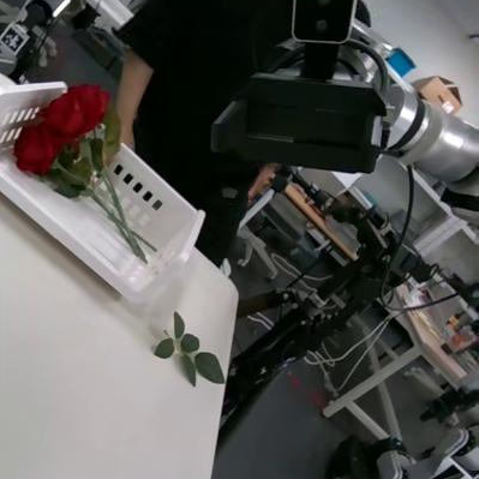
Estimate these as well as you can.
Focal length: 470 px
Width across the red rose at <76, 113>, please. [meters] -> 0.067 m
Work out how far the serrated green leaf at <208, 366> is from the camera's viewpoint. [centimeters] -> 75.7 cm
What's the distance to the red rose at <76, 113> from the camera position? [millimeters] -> 746 mm
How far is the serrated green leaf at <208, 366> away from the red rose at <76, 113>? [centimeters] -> 45.6 cm
